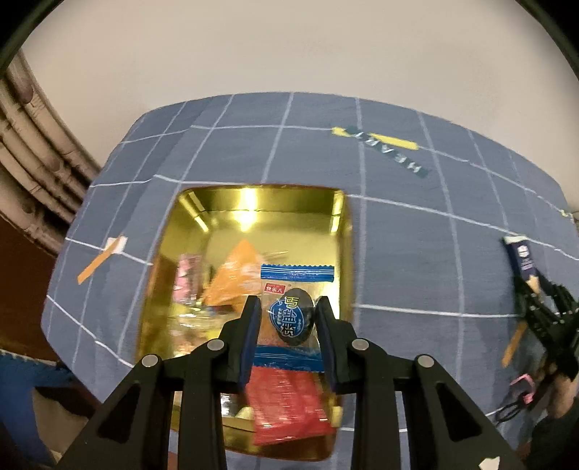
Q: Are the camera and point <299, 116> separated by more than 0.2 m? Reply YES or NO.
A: YES.
